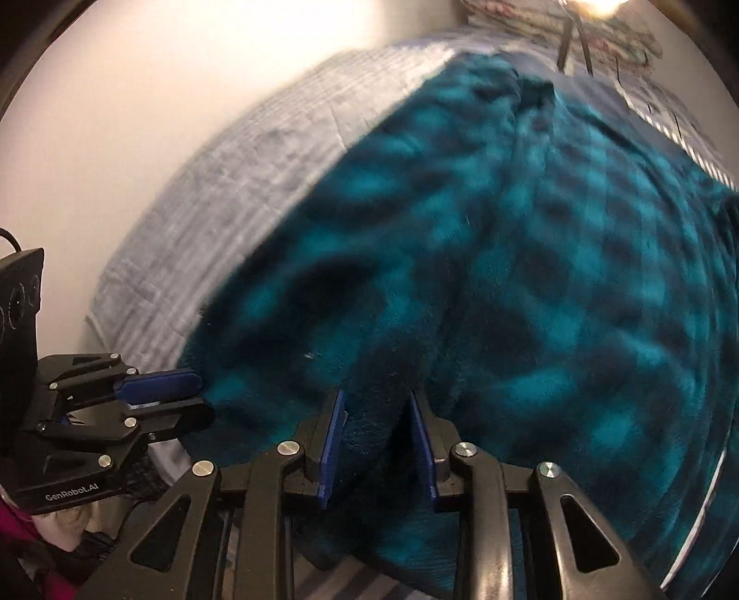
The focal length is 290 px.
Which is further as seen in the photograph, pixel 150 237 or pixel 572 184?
pixel 150 237

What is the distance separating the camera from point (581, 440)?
10.5cm

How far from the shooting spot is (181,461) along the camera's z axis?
147 millimetres

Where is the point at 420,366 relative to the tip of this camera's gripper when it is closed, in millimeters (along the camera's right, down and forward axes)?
(23, -14, 6)

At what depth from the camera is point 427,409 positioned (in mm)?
102

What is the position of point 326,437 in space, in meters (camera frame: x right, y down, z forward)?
(-0.014, 0.038, 0.085)

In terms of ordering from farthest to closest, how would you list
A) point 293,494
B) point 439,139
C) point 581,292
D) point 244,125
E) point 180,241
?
1. point 244,125
2. point 180,241
3. point 439,139
4. point 581,292
5. point 293,494

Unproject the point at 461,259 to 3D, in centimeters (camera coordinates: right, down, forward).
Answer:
(5.2, -3.4, 15.5)

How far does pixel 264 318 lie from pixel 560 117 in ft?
1.182

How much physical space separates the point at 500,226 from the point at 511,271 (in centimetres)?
3.2

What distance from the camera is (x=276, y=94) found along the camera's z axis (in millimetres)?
364

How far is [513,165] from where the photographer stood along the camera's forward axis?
0.178 metres

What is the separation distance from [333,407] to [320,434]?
0.054 feet

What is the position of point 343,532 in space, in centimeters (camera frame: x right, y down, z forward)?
(-1.4, 10.8, 11.5)

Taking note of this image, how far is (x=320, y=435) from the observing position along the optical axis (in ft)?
0.284

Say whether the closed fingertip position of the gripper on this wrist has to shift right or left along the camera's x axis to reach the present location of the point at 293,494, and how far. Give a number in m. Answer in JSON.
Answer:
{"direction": "left", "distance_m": 0.021}

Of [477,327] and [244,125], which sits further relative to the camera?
[244,125]

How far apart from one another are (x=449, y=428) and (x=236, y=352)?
0.130 metres

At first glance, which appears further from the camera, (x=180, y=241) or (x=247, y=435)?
(x=180, y=241)

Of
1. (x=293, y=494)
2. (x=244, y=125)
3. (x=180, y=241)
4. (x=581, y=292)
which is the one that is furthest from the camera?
(x=244, y=125)

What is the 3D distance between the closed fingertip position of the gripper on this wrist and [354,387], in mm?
13

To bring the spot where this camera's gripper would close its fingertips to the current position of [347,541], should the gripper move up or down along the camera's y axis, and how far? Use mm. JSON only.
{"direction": "down", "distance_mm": 76}

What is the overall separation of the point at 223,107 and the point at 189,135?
8.4 centimetres

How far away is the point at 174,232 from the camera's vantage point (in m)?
0.254

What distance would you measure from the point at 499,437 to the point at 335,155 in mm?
261

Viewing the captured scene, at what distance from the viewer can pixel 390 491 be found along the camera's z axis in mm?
119

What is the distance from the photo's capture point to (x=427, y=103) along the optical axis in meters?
0.216
